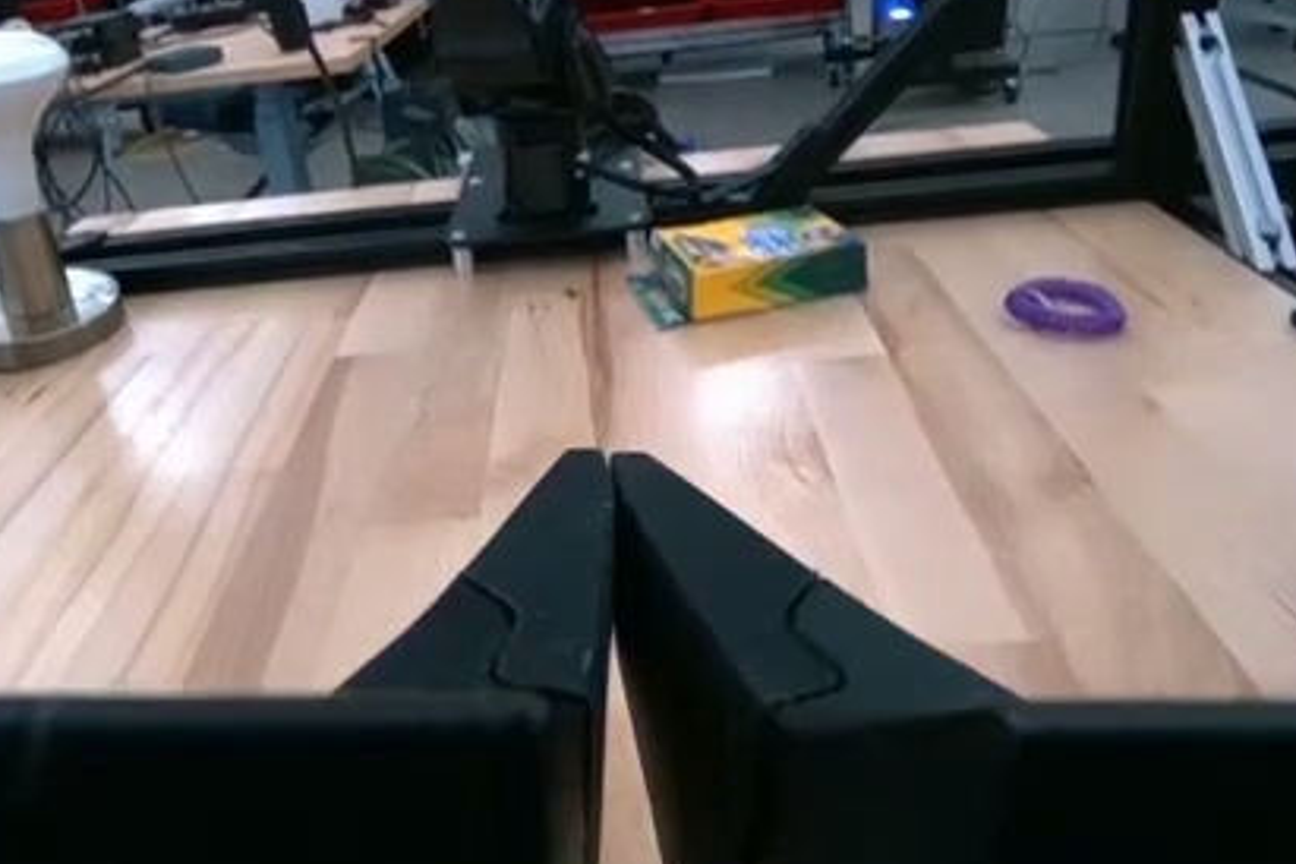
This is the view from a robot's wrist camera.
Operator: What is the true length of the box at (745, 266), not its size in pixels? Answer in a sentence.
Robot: I'd say 10.8 centimetres.
